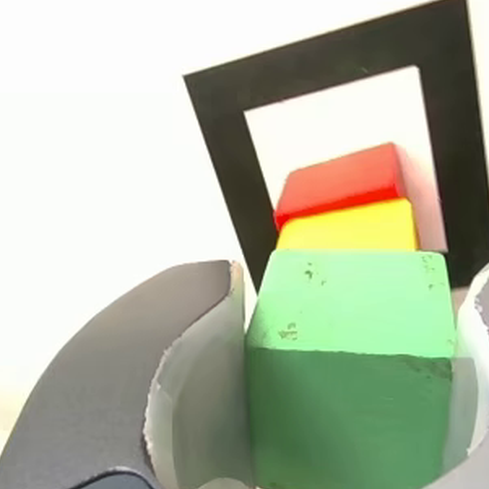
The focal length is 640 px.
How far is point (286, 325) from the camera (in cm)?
11.7
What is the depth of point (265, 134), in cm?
23.2
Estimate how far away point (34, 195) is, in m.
0.26
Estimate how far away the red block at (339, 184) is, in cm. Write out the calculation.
Actual size ≈ 4.0 cm
Endpoints: (280, 199), (400, 169)
Size in pixels = sqrt((400 - 280)^2 + (199 - 169)^2) = 124 px
Distance = focal length * actual size / size in pixels = 640 * 4.0 / 124 = 20.6 cm
